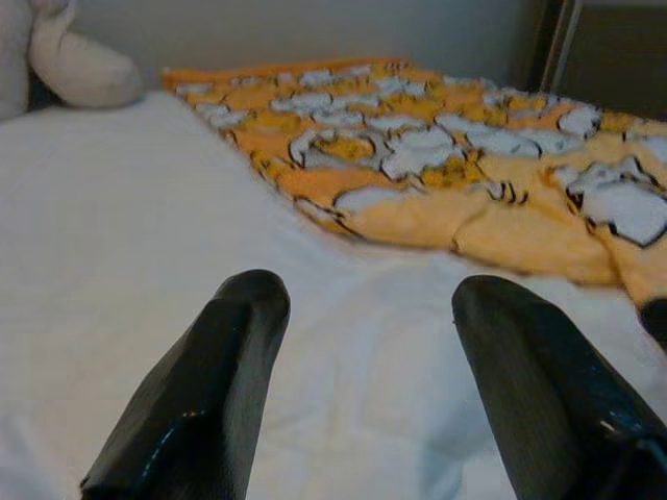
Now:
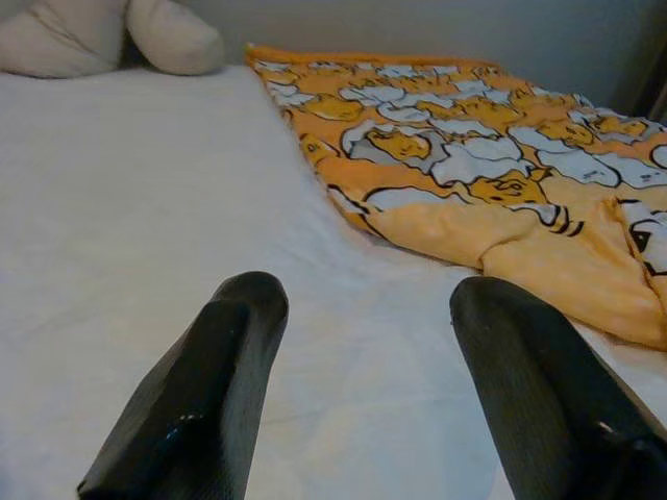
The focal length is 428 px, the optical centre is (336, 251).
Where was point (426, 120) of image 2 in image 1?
[361, 120]
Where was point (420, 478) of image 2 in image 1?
[464, 435]
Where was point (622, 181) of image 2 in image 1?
[542, 151]
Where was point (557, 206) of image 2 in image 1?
[500, 182]
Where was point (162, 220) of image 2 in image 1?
[142, 259]
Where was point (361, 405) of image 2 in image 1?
[395, 388]
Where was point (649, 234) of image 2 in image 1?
[583, 193]
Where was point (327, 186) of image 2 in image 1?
[294, 198]
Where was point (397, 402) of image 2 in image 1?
[424, 378]
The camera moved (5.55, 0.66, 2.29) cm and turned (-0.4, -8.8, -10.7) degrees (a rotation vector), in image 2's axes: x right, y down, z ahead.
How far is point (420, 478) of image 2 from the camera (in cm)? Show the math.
Match in image 1: (464, 435)
Lens distortion: small
Without the rotation = (464, 435) rotated by (0.4, 8.8, 10.7) degrees = (500, 469)
Disparity in x = 500 - 420 = 80 px
Pixels from centre = 500 - 336 = 164 px
Depth = (focal length · move right - pixels from centre · move ahead) / disparity = (428 · 5.55 - 164 · 2.29) / 80 = (2375.4 - 375.56) / 80 = 1999.84 / 80 = 25.0 cm
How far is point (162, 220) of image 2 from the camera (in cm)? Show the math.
Match in image 1: (142, 259)
Lens distortion: small
Without the rotation = (142, 259) rotated by (0.4, 8.8, 10.7) degrees = (218, 227)
Disparity in x = 218 - 162 = 56 px
Pixels from centre = 218 - 336 = -118 px
Depth = (focal length · move right - pixels from centre · move ahead) / disparity = (428 · 5.55 - (-118) · 2.29) / 56 = (2375.4 - (-270.22)) / 56 = 2645.62 / 56 = 47.2 cm
